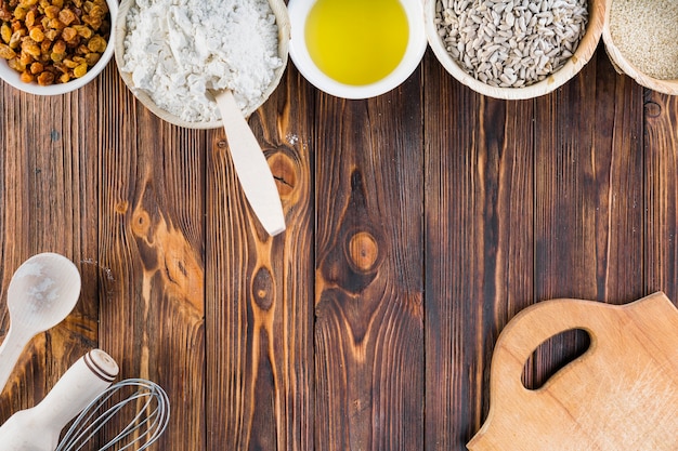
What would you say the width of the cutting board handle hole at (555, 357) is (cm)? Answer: 3.4 cm.
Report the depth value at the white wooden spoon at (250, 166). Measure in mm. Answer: 933 mm.
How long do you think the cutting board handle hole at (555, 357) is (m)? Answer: 0.089 m.
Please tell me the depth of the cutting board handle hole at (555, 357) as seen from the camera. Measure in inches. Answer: 41.7 in.
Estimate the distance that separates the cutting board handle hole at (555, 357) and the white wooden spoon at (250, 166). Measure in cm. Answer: 39.9 cm.
